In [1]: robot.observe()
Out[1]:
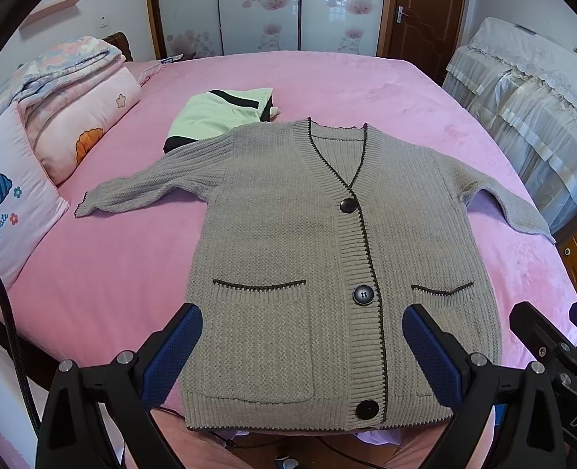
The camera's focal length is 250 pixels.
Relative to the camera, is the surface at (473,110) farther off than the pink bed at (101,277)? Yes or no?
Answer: Yes.
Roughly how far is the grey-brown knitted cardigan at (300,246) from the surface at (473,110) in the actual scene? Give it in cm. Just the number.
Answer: 164.7
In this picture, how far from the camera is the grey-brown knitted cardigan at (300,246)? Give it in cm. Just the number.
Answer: 38.2
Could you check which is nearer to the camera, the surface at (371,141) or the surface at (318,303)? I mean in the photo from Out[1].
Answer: surface at (318,303)
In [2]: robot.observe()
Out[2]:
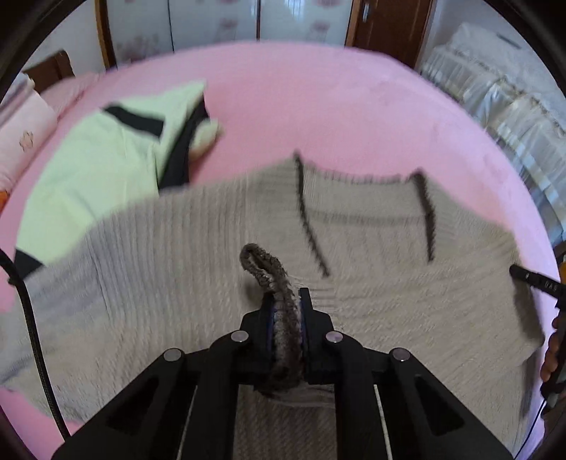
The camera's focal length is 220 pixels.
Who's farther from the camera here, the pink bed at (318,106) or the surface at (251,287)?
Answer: pink bed at (318,106)
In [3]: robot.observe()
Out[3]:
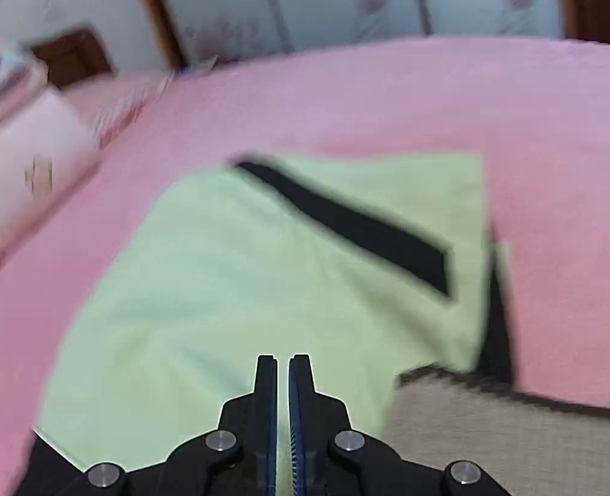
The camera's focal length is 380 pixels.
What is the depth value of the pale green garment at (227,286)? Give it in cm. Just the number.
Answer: 21.5
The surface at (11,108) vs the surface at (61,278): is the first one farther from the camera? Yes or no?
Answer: Yes.
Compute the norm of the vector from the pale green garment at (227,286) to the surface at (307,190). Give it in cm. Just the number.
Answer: 9.3
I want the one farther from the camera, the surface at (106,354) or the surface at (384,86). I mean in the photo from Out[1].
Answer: surface at (384,86)
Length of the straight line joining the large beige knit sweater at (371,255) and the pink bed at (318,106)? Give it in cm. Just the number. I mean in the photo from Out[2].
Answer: 27.0
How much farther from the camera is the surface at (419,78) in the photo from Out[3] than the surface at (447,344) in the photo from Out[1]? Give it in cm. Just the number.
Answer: 56.4
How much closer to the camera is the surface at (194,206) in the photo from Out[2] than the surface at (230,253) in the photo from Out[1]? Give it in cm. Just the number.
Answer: 22.9
